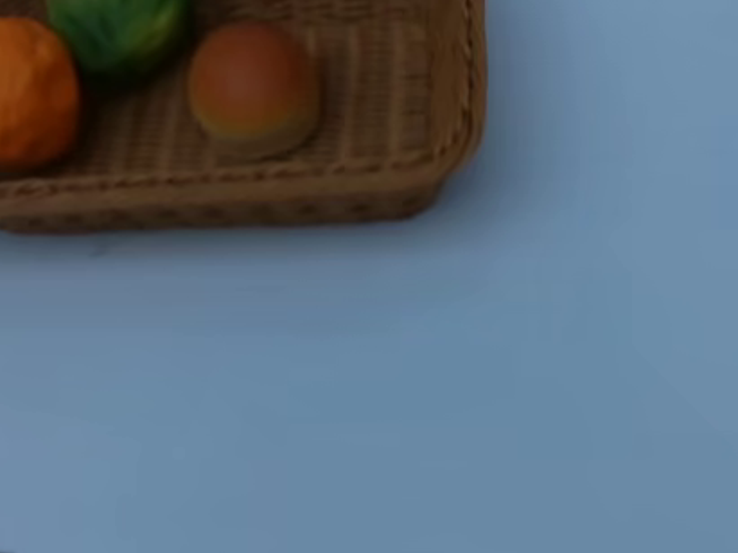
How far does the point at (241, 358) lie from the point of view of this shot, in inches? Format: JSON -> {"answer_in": 20.6}
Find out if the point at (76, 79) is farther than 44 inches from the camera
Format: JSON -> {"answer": false}
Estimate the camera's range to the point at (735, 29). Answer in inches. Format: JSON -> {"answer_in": 24.2}
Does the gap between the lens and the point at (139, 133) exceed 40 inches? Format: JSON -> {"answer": false}
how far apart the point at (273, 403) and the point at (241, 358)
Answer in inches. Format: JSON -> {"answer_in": 1.2}
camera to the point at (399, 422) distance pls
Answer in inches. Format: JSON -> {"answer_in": 19.4}
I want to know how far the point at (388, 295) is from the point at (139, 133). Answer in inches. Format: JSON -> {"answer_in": 6.8}
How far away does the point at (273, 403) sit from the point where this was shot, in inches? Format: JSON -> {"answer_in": 19.9}
